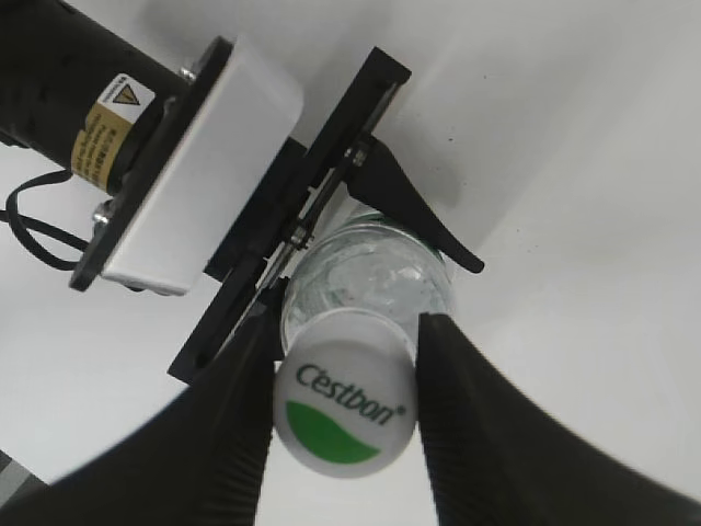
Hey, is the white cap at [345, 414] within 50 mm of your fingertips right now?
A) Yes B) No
A) Yes
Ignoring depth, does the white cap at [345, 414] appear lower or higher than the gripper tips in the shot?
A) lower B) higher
A) lower
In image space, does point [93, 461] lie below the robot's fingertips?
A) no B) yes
B) yes
